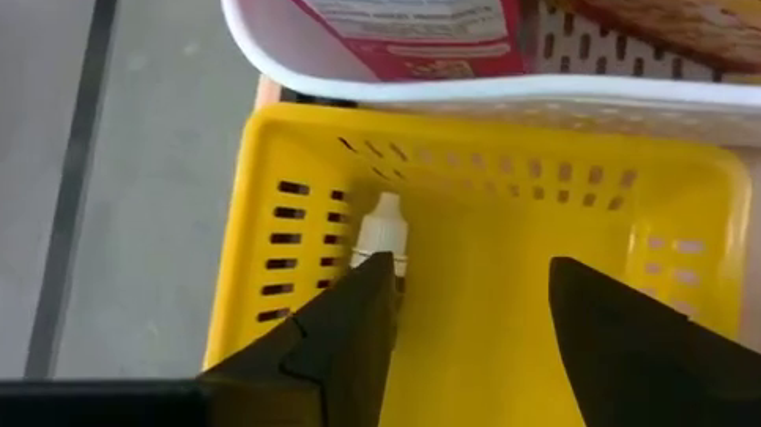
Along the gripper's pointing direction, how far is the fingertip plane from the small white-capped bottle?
4.8 cm.

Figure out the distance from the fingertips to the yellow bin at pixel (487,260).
5.1 cm.

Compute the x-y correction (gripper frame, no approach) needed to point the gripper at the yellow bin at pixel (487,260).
Right by 0.9 cm; down by 2.1 cm.

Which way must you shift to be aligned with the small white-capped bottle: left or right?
Left.

